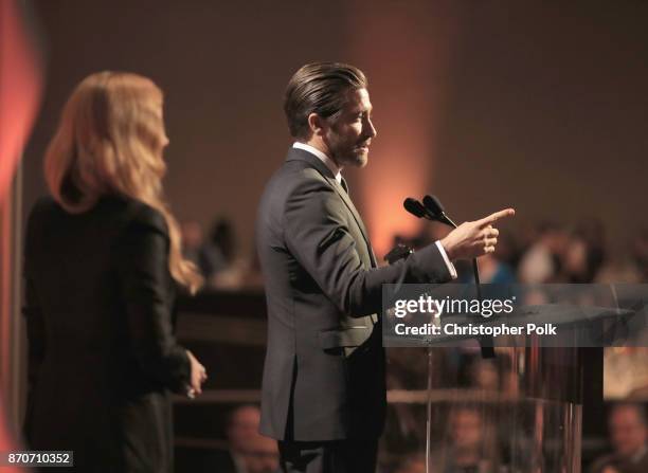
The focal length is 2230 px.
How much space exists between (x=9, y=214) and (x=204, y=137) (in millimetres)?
12742

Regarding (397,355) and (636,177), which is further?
(636,177)

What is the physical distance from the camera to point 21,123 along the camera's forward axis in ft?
24.9

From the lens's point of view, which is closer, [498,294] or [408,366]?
[498,294]

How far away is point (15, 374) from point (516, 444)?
2852 mm

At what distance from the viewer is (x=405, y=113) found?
19125 millimetres

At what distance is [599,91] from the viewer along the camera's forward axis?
2014 cm

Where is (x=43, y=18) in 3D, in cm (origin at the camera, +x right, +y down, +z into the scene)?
(-114, -88, 902)

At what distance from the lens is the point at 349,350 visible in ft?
16.8

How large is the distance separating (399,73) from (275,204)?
47.5 ft

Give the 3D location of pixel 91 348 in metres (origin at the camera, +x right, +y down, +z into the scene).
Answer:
(-0.56, 0.27, 5.32)

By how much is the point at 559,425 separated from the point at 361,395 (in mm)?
512

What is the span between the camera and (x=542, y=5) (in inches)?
800

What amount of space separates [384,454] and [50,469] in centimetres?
89

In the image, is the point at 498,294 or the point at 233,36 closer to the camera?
the point at 498,294

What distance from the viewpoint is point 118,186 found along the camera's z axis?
17.7 feet

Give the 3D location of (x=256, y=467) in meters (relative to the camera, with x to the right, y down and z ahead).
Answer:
(-0.28, 0.98, 9.43)

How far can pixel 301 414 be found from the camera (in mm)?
5117

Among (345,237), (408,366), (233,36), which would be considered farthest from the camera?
(233,36)

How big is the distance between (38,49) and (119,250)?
3156 mm

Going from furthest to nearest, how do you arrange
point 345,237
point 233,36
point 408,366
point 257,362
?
point 233,36 → point 257,362 → point 408,366 → point 345,237

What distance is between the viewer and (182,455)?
11984mm

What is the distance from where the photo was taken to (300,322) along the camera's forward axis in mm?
5098
